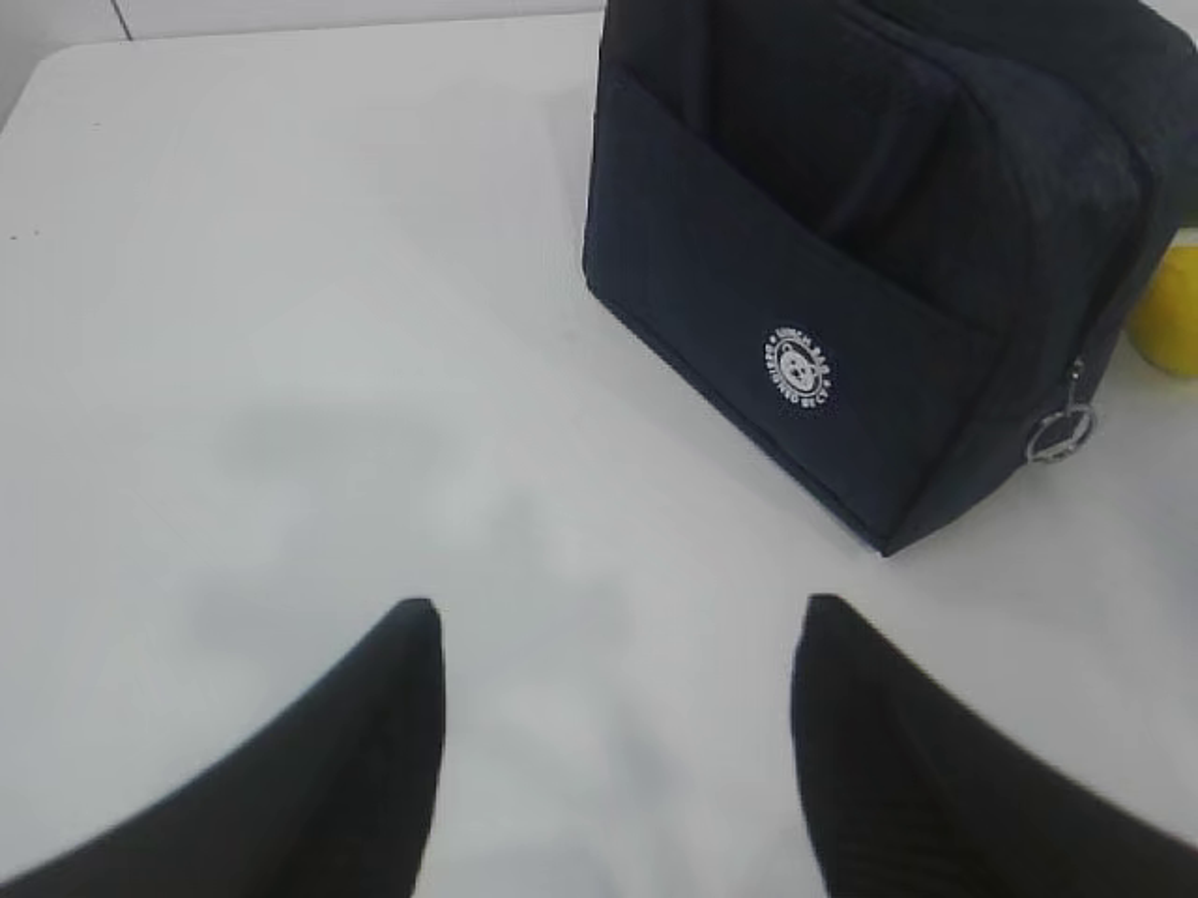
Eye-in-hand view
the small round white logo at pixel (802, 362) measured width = 3 centimetres
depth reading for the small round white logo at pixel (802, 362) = 36 centimetres
